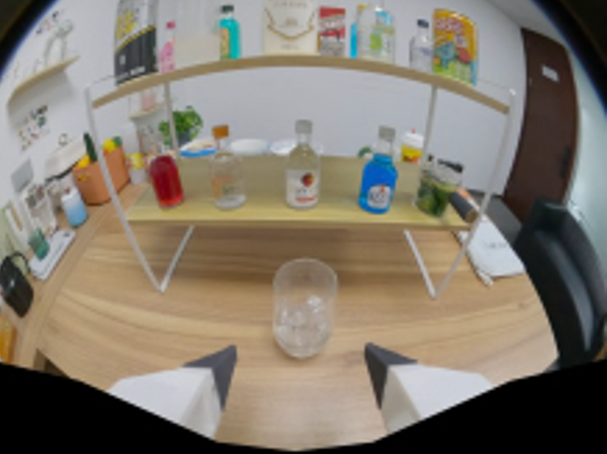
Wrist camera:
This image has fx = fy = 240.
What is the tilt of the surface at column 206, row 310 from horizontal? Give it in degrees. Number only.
0
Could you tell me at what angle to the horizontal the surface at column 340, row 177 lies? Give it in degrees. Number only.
2
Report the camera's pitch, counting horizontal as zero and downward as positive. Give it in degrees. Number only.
38
